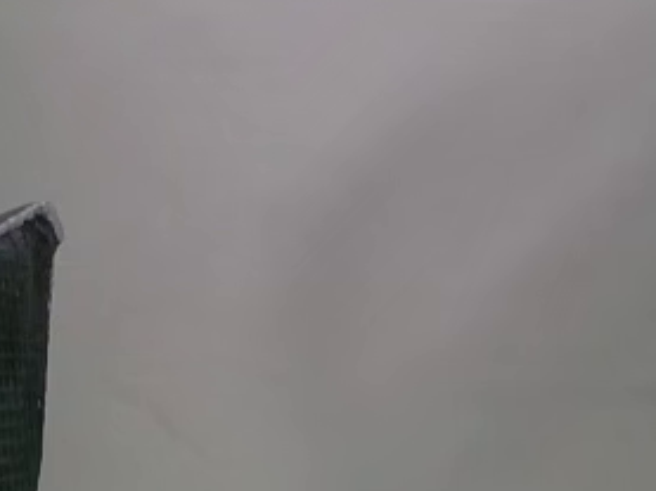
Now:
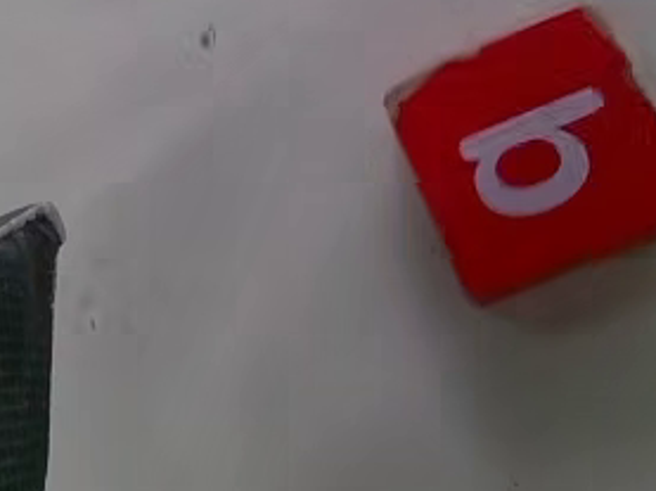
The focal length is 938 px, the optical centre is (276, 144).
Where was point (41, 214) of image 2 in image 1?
on the gripper
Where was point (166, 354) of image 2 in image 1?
out of view
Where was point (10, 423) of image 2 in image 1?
on the gripper
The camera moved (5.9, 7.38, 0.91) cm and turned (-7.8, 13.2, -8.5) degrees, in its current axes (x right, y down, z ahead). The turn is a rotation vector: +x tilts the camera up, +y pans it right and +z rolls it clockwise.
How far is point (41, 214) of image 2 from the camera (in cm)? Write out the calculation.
Same point in image 1: it moves with the camera, so can't triangulate
Depth by eye ≈ 9.9 cm
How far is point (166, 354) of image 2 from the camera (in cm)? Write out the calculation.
Same point in image 1: out of view, so can't triangulate
Depth by eye ≈ 11.7 cm
